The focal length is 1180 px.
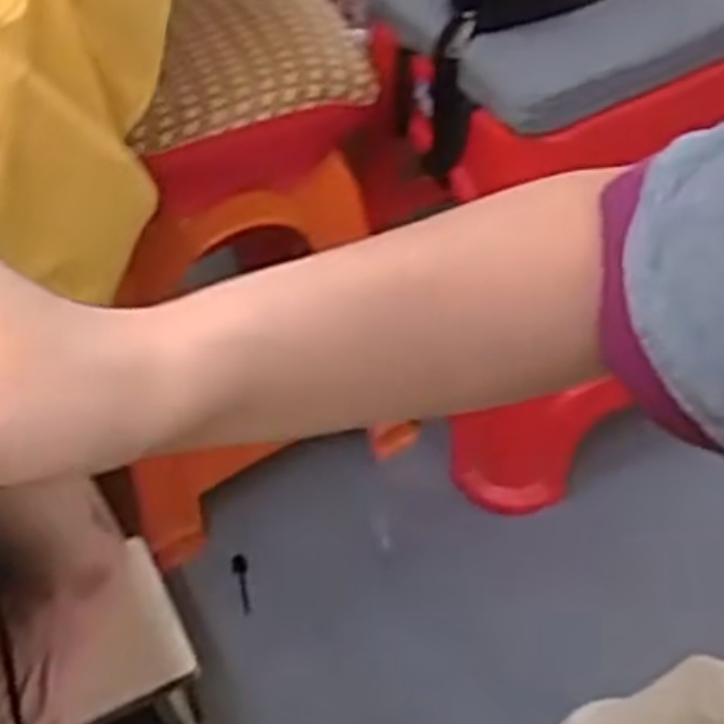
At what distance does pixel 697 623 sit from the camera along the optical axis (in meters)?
1.229

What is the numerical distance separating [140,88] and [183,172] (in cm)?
14.8

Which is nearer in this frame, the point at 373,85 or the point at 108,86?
the point at 108,86

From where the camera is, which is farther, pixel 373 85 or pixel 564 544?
pixel 564 544

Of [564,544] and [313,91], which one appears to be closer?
[313,91]

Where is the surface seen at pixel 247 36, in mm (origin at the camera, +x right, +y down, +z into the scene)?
(-106, -299, 1056)

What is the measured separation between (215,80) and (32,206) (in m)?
0.317

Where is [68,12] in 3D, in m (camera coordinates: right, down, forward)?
(-0.189, -0.224, 0.740)

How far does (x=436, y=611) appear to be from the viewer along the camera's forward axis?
1.193 meters

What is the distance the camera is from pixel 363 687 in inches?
46.44

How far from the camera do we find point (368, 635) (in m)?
1.178

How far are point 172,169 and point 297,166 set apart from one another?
0.131 metres

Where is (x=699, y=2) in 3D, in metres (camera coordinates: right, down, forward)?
(0.321, -0.341, 1.080)

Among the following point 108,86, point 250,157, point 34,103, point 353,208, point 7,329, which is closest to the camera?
point 7,329

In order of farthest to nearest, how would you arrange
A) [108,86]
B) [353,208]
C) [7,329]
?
[353,208], [108,86], [7,329]

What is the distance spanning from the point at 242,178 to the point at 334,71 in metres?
0.131

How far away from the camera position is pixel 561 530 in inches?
47.46

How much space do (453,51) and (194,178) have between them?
10.22 inches

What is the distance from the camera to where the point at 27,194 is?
739 millimetres

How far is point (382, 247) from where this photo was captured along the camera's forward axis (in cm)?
38.2

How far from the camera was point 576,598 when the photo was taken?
121.8 centimetres

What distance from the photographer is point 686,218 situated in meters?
0.350

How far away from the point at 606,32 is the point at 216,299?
81.2cm
